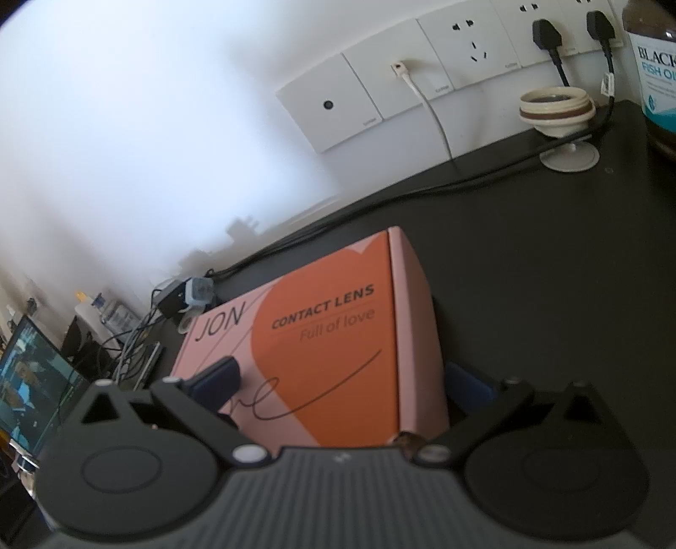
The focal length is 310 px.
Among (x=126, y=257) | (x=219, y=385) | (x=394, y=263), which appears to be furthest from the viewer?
(x=126, y=257)

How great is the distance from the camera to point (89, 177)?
0.372 m

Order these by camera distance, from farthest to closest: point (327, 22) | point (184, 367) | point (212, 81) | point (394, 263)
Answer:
point (212, 81)
point (327, 22)
point (184, 367)
point (394, 263)

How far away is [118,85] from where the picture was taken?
0.273m

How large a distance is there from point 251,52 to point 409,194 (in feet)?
0.769

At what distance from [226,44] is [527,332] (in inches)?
15.16

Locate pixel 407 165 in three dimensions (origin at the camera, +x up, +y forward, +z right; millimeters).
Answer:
(139, 335, 77)

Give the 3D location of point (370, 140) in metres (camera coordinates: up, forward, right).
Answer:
(0.163, 0.321, 0.033)

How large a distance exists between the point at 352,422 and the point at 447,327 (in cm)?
10.3

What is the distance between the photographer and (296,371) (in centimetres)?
12.5

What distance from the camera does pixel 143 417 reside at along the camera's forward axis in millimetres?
73

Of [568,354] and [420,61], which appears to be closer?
[568,354]

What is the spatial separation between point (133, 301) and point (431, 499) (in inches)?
27.78

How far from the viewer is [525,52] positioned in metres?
0.215

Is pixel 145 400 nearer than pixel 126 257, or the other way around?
pixel 145 400

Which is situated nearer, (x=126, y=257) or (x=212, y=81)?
(x=212, y=81)

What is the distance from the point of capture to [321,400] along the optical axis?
0.109 meters

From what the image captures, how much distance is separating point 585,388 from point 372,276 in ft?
0.320

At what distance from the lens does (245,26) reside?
237 mm

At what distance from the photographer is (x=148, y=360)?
36.9 cm

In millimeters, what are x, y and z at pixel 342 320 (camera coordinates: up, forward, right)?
(-14, 130, 0)

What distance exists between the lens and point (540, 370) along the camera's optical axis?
0.418 ft

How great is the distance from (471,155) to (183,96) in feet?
1.129
